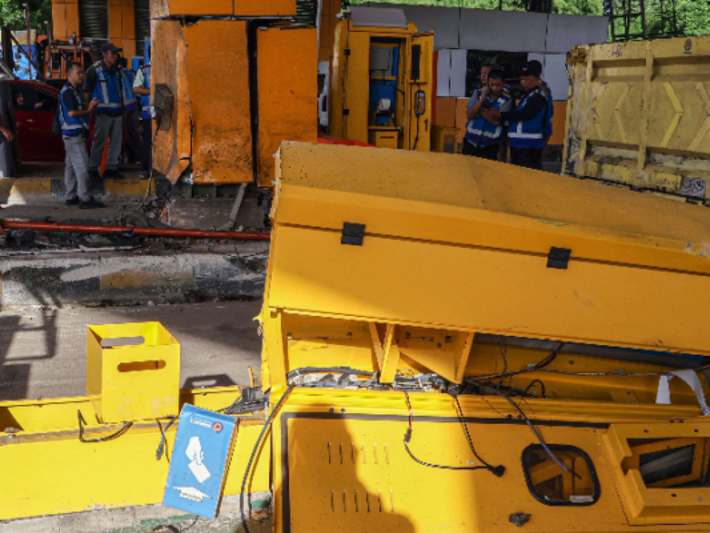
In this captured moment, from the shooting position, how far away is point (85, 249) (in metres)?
6.25

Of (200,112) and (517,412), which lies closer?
(517,412)

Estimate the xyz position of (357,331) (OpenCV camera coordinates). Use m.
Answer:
(0.01, 0.30, 3.44)

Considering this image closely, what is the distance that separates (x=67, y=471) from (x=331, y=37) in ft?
32.1

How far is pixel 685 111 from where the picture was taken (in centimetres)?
538

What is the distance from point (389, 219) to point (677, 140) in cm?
377

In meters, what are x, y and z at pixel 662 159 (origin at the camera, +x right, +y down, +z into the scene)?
(2.40, -0.83, 5.72)

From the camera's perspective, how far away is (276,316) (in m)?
2.74

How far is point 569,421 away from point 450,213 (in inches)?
39.9

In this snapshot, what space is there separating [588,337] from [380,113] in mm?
7178

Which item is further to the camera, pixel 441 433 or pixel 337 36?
pixel 337 36

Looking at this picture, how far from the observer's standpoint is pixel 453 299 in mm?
2656

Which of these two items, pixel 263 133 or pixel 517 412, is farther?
pixel 263 133

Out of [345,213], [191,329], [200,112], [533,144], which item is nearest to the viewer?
[345,213]

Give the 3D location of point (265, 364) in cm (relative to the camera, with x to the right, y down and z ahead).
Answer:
(-39, 43, 325)

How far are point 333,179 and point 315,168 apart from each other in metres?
0.16

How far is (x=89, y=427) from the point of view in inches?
116

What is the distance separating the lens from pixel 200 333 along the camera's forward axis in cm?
537

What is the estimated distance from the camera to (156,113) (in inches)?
272

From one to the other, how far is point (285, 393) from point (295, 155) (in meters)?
0.99

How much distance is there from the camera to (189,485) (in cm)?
288

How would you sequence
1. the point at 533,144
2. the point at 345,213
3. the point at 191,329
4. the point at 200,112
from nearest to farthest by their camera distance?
the point at 345,213 → the point at 191,329 → the point at 200,112 → the point at 533,144

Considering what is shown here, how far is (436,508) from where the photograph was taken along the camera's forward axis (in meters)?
2.68
